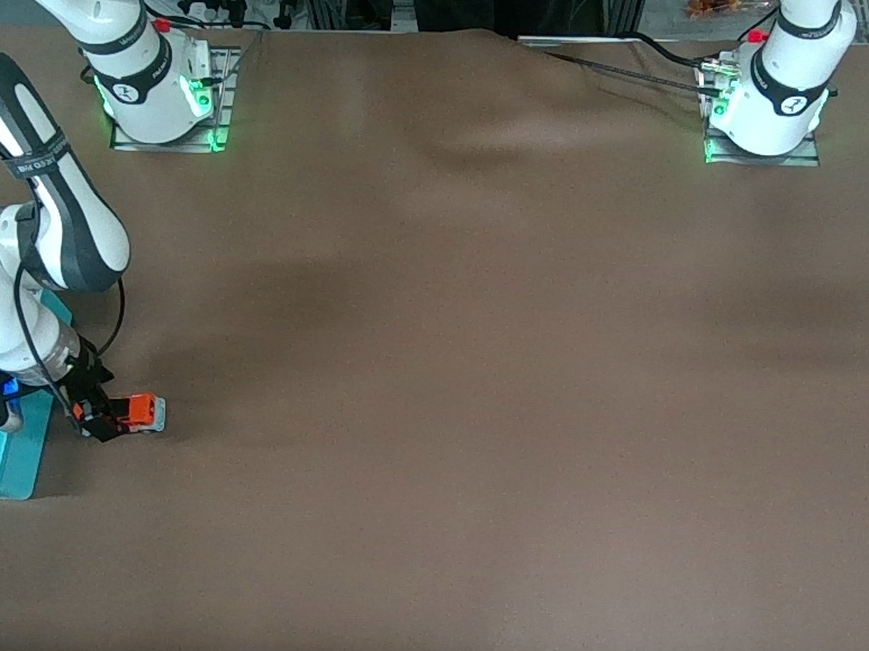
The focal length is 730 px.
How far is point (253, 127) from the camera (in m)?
1.26
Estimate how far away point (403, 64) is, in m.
1.29
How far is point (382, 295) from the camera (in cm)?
116.4
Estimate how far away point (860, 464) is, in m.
1.08
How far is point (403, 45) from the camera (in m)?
1.31
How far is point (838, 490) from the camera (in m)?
1.06
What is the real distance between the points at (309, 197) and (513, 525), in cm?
63.6
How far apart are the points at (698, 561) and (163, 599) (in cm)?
74.7
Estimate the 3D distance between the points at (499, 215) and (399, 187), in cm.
17.3
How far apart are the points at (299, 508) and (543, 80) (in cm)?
82.6
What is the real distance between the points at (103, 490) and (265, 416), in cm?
25.2
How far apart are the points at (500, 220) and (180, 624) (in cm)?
77.9
